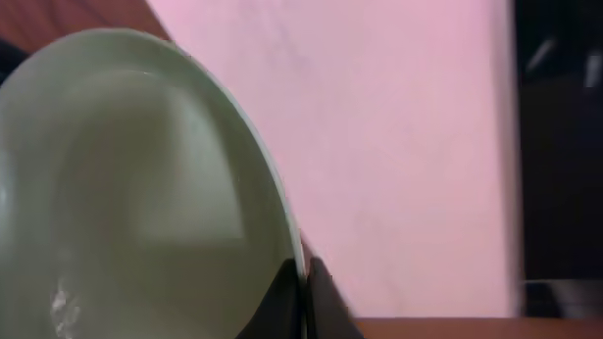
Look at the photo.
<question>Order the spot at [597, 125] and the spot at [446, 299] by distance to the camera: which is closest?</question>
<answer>spot at [597, 125]</answer>
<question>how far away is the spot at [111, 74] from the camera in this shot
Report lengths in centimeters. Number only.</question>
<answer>13.7</answer>
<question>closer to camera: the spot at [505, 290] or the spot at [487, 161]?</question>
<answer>spot at [487, 161]</answer>
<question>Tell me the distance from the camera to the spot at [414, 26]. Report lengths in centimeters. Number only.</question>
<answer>33.4</answer>
